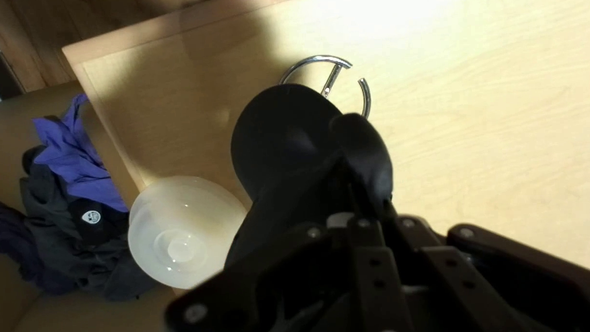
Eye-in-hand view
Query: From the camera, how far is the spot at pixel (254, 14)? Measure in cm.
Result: The spot at pixel (254, 14) sits about 44.8 cm away.
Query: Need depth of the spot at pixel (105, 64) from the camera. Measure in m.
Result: About 0.481 m from the camera.
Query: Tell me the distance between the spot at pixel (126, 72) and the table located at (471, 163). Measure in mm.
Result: Approximately 505 mm.
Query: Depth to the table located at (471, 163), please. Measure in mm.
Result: Maybe 522 mm.
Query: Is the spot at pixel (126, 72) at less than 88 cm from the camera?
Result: Yep.
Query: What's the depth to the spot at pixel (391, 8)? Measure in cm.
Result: Around 44.0 cm.
